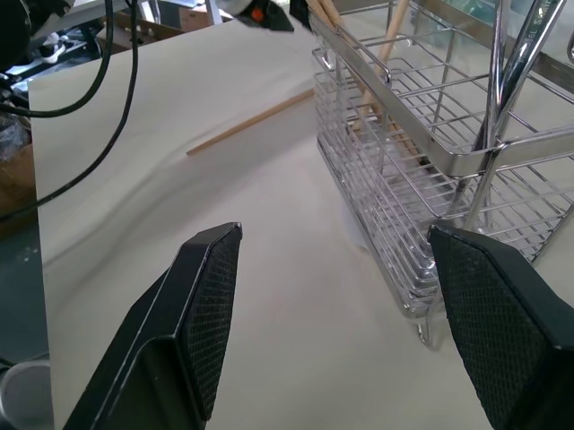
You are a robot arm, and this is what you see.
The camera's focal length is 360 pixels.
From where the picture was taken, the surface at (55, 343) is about 25.4 cm away.
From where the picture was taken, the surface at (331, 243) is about 28.4 cm away.
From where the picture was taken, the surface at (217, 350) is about 7.5 cm away.
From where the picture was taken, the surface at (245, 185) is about 34.4 cm away.
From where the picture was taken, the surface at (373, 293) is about 24.9 cm away.
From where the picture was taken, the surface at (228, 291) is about 8.6 cm away.
